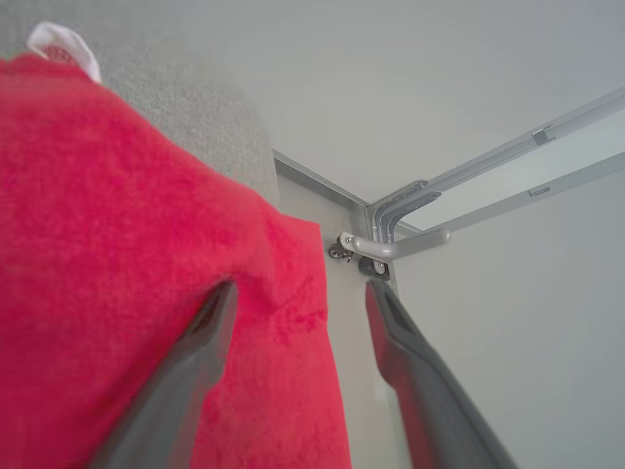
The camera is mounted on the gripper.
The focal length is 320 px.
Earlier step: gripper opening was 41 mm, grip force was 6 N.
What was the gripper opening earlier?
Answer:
41 mm
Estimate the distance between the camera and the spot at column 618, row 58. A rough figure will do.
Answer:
about 0.53 m
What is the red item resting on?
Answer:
The red cloth is on a grey surface.
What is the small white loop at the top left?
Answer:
A fabric tag or loop
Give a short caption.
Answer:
Red cloth near a robot gripper
